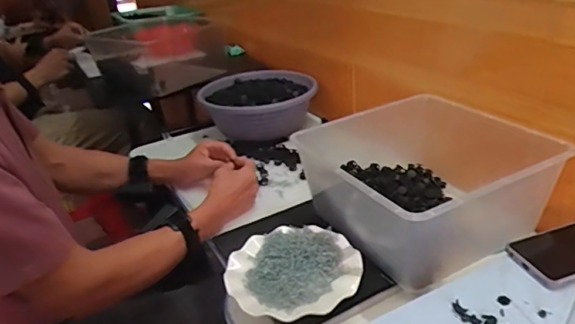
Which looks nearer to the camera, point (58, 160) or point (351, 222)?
point (351, 222)

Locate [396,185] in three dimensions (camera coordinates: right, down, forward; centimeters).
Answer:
(18.3, 4.0, 78.4)

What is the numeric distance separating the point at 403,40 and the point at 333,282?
57.3cm

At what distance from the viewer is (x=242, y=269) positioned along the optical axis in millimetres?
671

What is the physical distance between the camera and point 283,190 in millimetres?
878

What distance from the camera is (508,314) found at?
502mm

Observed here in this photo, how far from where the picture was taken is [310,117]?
114.7cm

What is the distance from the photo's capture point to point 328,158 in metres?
0.79

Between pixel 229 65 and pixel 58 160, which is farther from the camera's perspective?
pixel 229 65

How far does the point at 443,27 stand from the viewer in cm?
96.4

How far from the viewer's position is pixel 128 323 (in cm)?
75.9

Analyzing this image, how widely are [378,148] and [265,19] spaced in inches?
32.57

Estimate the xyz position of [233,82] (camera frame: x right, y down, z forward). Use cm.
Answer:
(-13.5, -20.1, 117.9)

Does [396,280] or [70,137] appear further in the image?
[70,137]

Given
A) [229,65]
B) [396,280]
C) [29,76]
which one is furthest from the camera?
[229,65]

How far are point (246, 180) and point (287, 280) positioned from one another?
0.771 feet

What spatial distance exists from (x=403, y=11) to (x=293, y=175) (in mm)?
396

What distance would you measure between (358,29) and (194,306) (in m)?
0.63

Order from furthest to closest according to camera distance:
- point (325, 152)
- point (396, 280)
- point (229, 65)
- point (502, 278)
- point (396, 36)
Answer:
1. point (229, 65)
2. point (396, 36)
3. point (325, 152)
4. point (396, 280)
5. point (502, 278)

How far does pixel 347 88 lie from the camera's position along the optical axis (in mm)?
1075

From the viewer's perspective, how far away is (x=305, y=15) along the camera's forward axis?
163.0cm

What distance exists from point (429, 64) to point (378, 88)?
12.0 centimetres

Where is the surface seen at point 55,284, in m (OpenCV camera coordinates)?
(-0.283, 0.150, 0.571)
